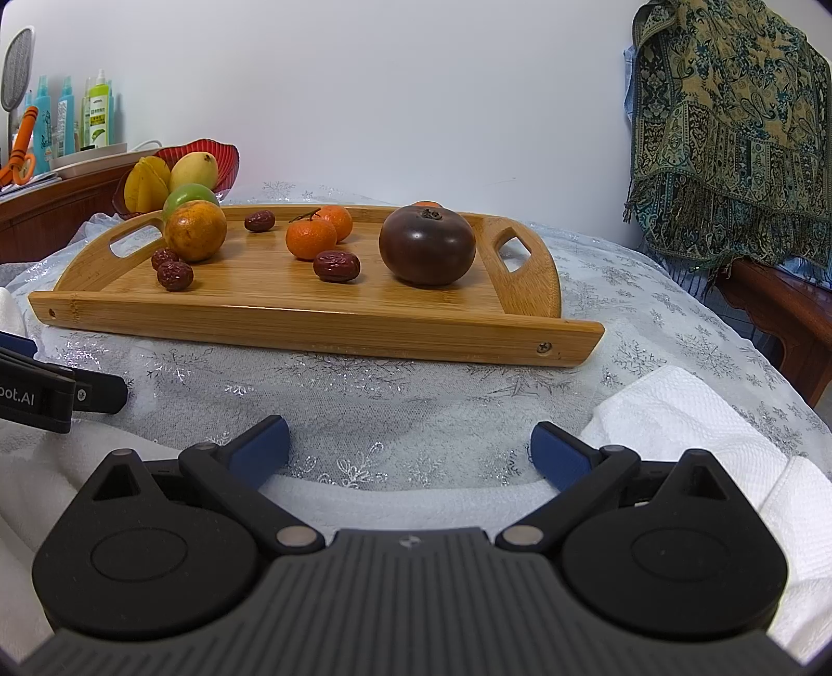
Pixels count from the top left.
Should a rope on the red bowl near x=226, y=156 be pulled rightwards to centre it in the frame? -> Yes
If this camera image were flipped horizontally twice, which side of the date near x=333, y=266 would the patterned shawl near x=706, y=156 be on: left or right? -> Right
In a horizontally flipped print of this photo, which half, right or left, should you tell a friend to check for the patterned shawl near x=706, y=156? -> Left
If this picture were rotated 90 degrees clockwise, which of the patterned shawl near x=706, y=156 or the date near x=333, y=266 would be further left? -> The date
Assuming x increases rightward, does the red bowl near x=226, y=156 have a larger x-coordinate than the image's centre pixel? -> No
